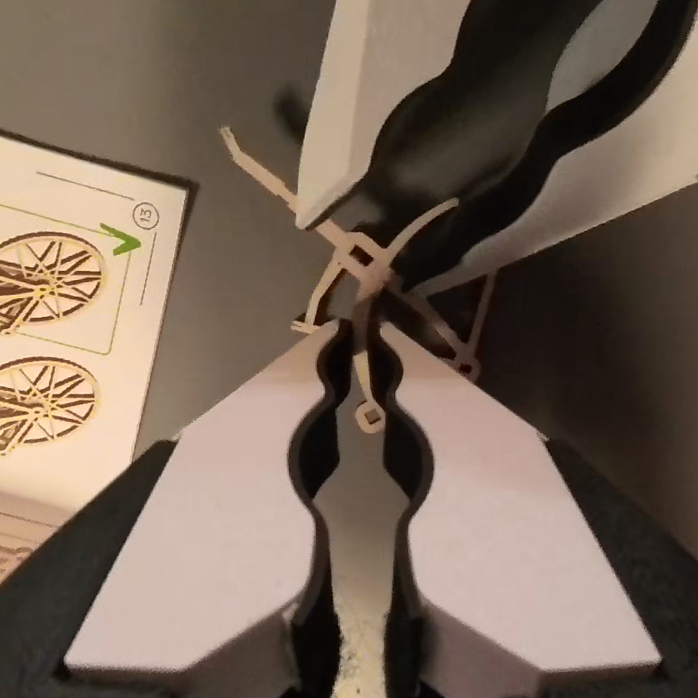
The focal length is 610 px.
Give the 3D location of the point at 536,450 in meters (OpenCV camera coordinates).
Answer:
(0.029, 0.016, 0.093)

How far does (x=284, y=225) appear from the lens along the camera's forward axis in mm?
156

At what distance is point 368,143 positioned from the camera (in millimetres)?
113

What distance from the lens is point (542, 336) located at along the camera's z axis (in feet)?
0.523

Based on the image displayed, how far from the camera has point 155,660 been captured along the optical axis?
63 mm

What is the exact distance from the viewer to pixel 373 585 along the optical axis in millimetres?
165

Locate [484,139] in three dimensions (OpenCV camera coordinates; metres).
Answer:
(0.034, -0.052, 0.154)

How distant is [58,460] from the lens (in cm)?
16.0

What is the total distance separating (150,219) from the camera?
154 mm

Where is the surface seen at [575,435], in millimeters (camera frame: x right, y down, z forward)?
(62, 24, 162)

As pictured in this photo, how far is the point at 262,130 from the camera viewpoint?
0.153m

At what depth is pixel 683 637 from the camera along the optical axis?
64 millimetres
